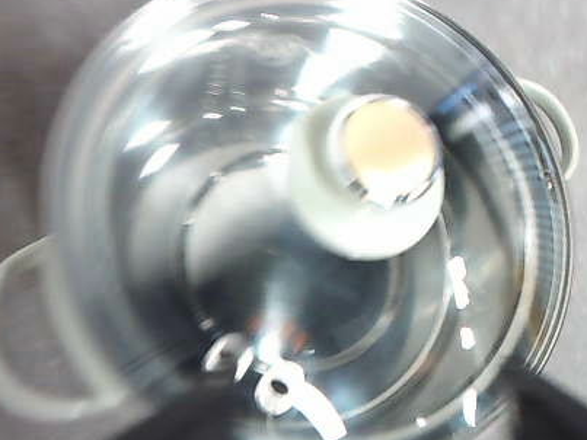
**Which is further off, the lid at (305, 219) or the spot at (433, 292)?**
spot at (433, 292)

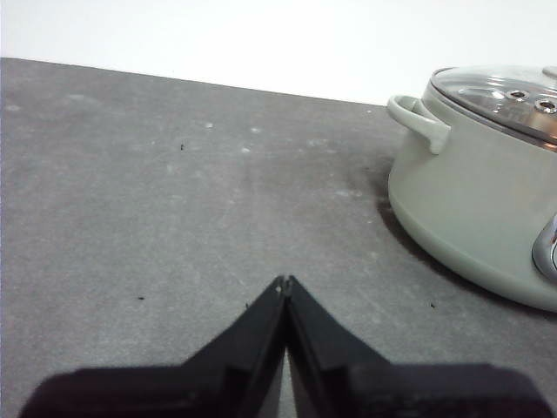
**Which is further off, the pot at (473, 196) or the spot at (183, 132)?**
spot at (183, 132)

